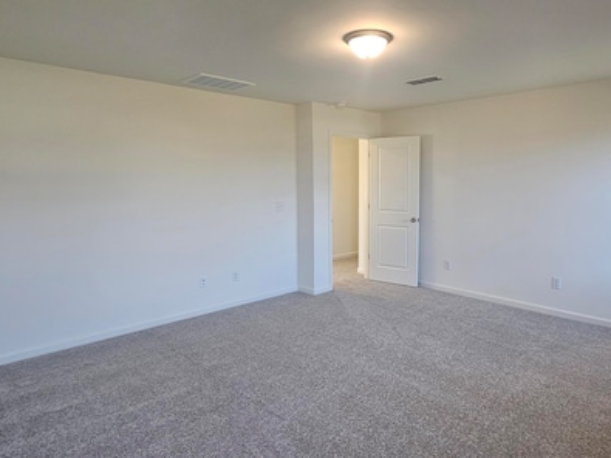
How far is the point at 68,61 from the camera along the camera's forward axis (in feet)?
11.6

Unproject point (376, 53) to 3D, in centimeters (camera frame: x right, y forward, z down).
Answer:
(46, 277, -113)

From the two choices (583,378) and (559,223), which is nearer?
(583,378)

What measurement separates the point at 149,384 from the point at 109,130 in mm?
2219

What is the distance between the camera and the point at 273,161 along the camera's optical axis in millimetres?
5256

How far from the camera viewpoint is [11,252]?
143 inches

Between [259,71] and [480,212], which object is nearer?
[259,71]

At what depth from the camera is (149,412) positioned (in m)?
2.79

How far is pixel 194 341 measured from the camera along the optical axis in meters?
3.98

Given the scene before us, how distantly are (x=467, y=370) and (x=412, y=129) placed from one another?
3.40 metres

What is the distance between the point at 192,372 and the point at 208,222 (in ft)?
6.02

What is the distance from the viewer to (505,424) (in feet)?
7.95

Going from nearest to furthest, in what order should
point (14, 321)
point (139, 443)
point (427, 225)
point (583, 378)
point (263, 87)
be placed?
point (139, 443) < point (583, 378) < point (14, 321) < point (263, 87) < point (427, 225)

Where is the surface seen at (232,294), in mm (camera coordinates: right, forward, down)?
(-798, 5027, 740)

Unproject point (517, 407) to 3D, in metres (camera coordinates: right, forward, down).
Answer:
(1.32, 2.60, 1.11)

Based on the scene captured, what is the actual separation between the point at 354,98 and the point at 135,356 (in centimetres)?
341

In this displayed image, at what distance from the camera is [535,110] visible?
14.2 ft

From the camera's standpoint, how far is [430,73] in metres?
3.70

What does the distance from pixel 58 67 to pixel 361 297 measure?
3.74 m

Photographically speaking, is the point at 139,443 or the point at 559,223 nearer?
the point at 139,443

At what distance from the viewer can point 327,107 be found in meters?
5.34

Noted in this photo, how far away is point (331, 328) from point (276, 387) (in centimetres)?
124

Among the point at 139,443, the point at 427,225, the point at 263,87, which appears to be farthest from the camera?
the point at 427,225
